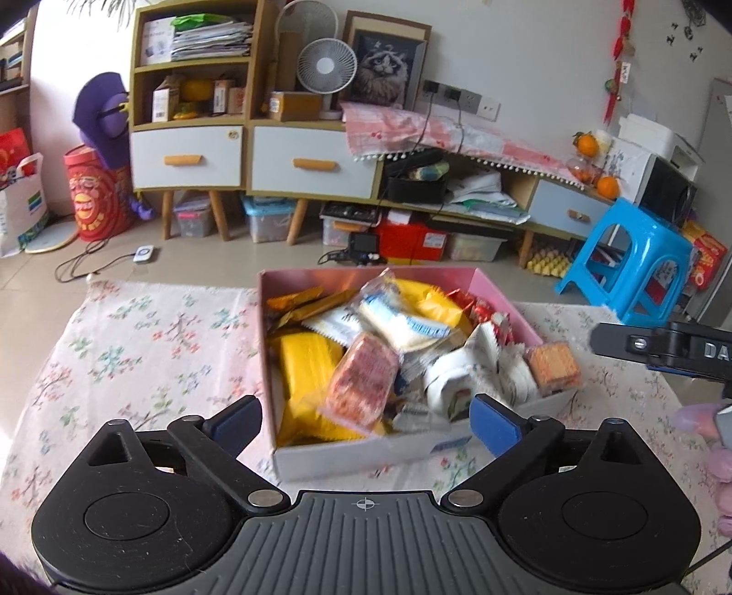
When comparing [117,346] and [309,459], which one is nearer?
[309,459]

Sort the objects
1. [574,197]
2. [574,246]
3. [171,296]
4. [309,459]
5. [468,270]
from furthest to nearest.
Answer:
1. [574,246]
2. [574,197]
3. [468,270]
4. [171,296]
5. [309,459]

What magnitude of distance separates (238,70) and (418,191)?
721mm

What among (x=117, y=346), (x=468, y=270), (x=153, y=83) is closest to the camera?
(x=117, y=346)

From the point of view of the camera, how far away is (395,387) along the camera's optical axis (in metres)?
0.242

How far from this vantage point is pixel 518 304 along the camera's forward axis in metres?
0.433

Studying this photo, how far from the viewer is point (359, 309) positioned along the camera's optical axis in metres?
0.304

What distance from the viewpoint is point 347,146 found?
874mm

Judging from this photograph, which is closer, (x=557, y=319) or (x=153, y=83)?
(x=557, y=319)

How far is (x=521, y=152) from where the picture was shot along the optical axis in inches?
38.07

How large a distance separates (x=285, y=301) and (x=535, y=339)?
236mm

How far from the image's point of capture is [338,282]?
350 mm

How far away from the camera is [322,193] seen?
961 millimetres

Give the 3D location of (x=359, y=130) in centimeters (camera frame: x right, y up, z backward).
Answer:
(-2.0, 51.5, -85.0)

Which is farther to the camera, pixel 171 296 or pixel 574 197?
pixel 574 197

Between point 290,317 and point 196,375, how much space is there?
9.8 centimetres

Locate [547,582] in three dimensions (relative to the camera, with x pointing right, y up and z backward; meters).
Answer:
(0.028, -0.042, -0.035)

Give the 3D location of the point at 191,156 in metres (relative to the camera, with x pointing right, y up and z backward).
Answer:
(-0.502, 0.455, -0.804)

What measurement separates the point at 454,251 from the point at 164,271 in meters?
0.962

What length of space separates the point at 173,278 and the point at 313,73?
0.729 metres

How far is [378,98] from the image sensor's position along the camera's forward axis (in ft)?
3.295

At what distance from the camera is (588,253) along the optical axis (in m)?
1.037

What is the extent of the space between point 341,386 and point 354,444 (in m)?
0.037
